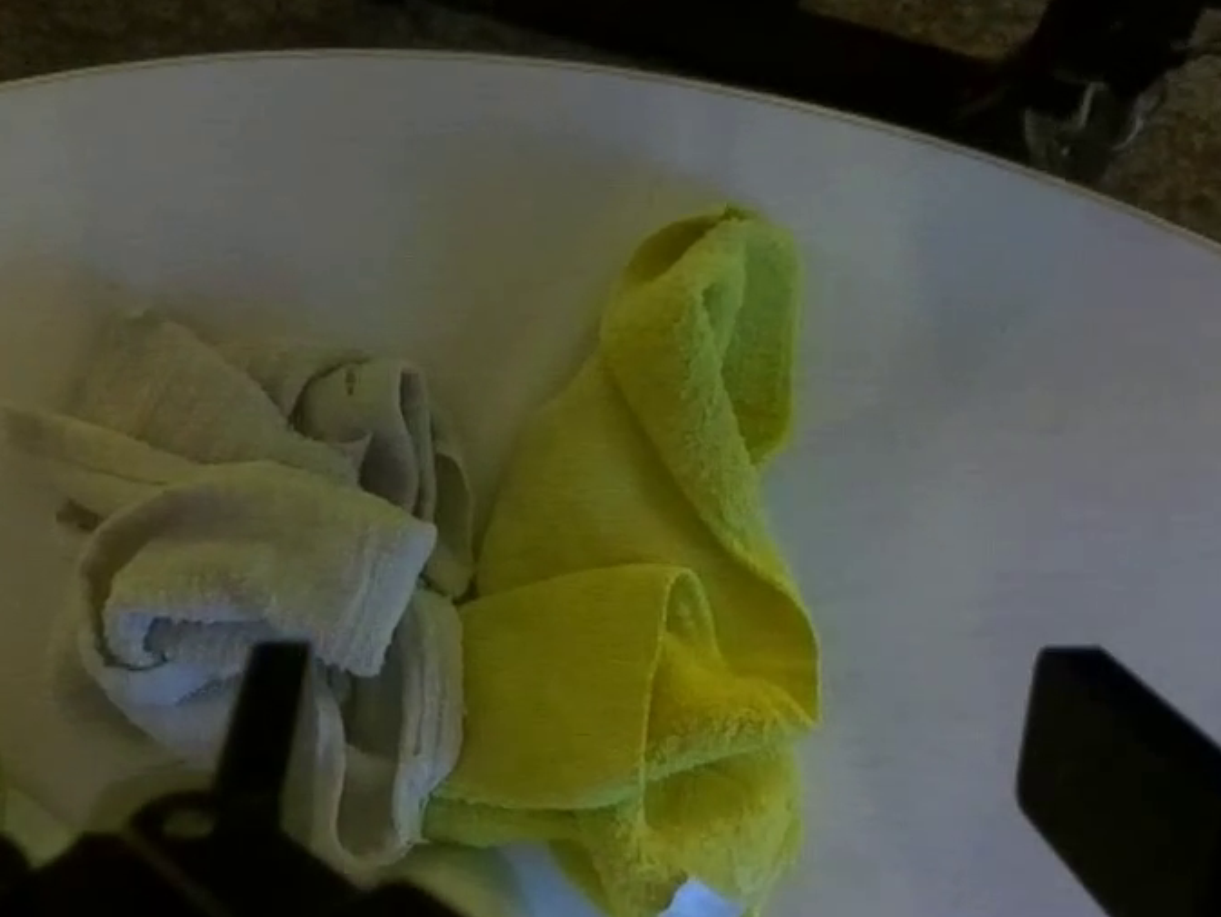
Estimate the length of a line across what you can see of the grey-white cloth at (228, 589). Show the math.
Real size ≈ 11.8 cm
Edges: (76, 580), (450, 603)
Size in the image = √((450 - 76)² + (603 - 580)²) = 375 px
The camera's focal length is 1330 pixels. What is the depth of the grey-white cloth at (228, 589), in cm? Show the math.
Depth = focal length × real size / size in the image = 1330 × 11.8 / 375 = 41.9 cm
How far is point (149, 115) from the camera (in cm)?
45.8
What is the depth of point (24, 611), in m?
0.490
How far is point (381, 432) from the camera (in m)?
0.439
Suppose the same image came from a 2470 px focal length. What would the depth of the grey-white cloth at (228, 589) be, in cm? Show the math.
Depth = focal length × real size / size in the image = 2470 × 11.8 / 375 = 77.7 cm
